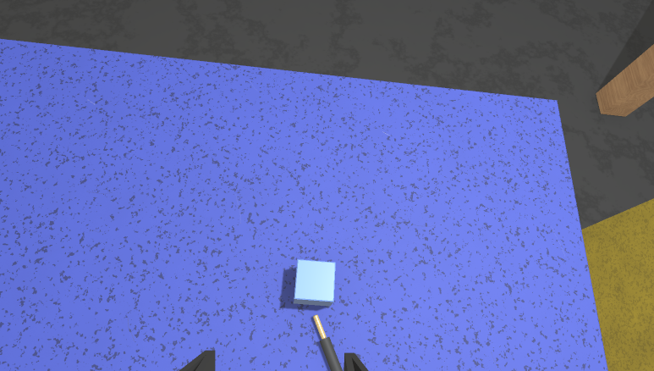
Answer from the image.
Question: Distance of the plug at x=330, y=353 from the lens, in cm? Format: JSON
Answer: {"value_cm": 29.4}

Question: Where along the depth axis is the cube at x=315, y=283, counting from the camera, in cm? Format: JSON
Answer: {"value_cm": 29.2}

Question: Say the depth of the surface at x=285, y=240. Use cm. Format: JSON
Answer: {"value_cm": 33.1}

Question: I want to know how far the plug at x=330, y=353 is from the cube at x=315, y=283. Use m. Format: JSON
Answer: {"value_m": 0.052}

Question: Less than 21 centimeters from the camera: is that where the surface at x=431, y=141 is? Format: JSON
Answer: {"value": false}

